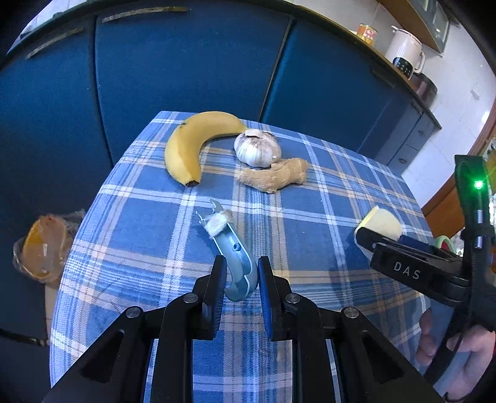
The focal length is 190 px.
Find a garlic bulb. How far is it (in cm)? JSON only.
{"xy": [257, 148], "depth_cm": 20.2}
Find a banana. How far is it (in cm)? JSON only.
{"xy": [192, 145], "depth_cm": 18.8}
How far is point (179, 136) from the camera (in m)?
0.180
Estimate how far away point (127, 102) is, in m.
0.290
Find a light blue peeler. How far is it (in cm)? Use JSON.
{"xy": [237, 263], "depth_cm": 12.6}
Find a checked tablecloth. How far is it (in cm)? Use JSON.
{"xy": [148, 235], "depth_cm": 14.4}
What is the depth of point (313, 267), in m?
0.159
